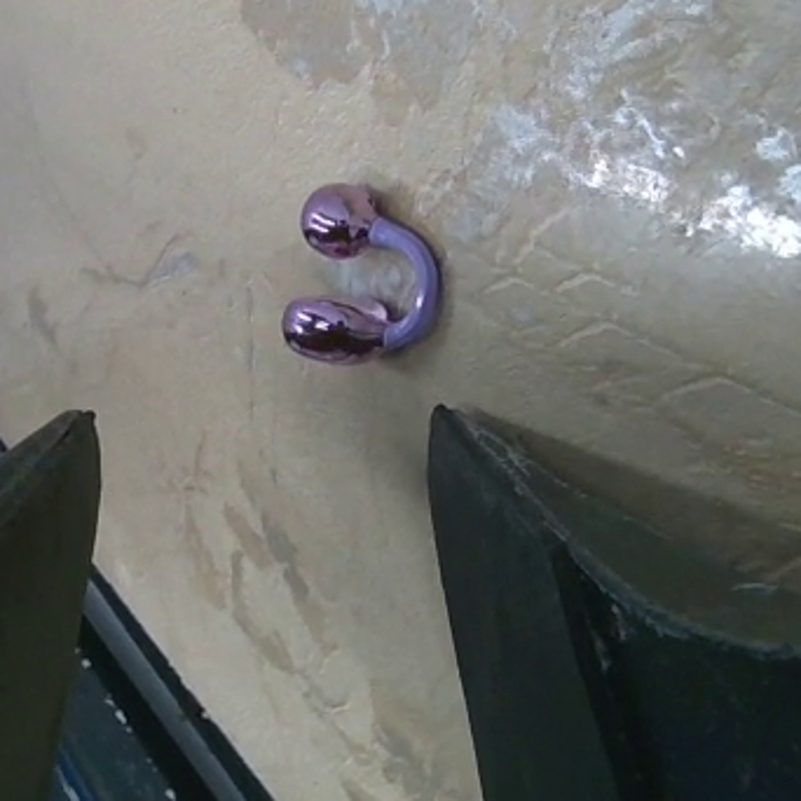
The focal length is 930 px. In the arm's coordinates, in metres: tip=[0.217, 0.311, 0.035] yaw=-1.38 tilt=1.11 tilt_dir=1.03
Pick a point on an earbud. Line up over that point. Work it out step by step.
Earbud: at (329, 329)
Going straight down, the gripper lands at: (384, 400)
Gap right in the image: about 0.001 m
Gap up in the image: about 0.015 m
Image right, in the arm's axes = (cos(yaw), sin(yaw)) = (cos(-1.38), sin(-1.38)) = (0.190, -0.982)
Image up, in the arm's axes = (-sin(yaw), cos(yaw)) = (0.982, 0.190)
Move = gap right * image right + gap up * image up = 0.001 * (0.190, -0.982) + 0.015 * (0.982, 0.190) = (0.015, 0.002) m
Target = tip + move = (0.217, 0.311) + (0.015, 0.002) = (0.232, 0.313) m
Length of the move = sqrt(0.015^2 + 0.002^2) = 0.015 m
Lined up before the move (within 0.02 m)? 0.015 < 0.02, so yes
